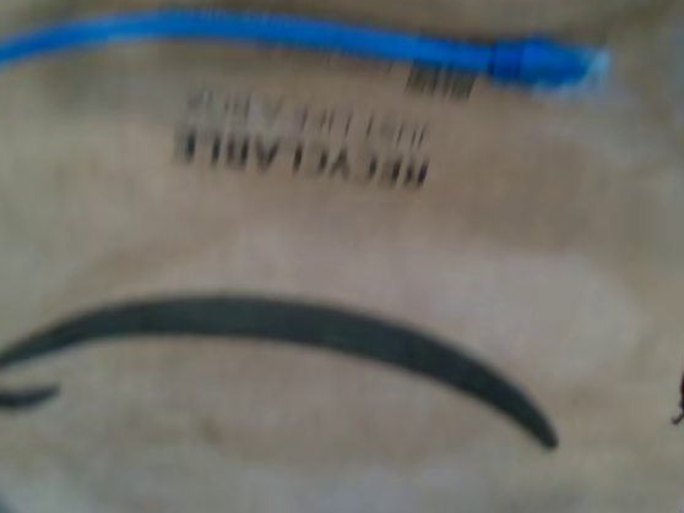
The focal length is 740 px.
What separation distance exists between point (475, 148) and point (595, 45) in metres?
0.052

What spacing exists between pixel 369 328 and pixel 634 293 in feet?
0.351

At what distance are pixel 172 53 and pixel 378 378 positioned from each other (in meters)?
0.151

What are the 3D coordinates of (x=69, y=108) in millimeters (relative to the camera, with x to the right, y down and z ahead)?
(-91, -50, 253)

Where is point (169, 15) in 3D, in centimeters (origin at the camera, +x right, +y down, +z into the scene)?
(-5.6, -7.8, 24.3)

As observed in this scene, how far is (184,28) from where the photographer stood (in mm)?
245

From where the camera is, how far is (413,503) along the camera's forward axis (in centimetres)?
34.2

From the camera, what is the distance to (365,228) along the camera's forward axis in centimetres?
28.0

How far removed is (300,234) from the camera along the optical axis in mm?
279

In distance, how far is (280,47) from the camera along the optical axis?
0.819ft

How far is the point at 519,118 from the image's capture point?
0.265m

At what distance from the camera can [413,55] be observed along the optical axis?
0.254 meters

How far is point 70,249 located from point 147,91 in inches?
2.61

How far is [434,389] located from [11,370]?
170mm

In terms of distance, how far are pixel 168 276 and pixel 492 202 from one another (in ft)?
0.409

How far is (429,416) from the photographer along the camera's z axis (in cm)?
32.2

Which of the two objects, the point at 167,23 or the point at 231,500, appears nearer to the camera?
the point at 167,23

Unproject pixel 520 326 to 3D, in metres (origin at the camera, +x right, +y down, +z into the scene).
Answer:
(0.072, 0.028, 0.303)

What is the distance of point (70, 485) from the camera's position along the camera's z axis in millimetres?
327

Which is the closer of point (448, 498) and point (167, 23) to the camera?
point (167, 23)
